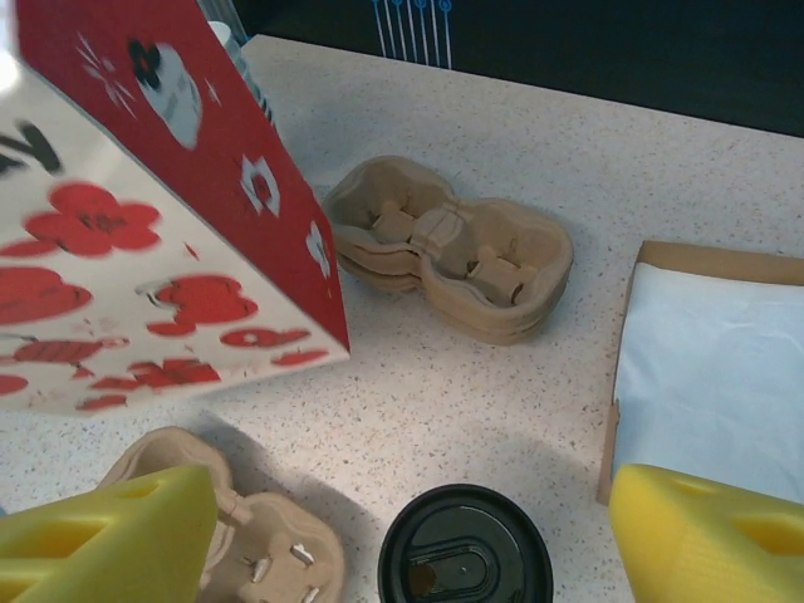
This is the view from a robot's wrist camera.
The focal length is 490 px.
Query: How far apart are the jaw tips and the shallow brown box at [716, 263]? Round it. Write numbers in words.
Result: forty centimetres
Query: Determine the axial distance between the fingertips and the black lid. Round it. Write numbers in words.
Result: ten centimetres
Query: Compared with the jaws, is the black lid on the left or the right?
Result: right
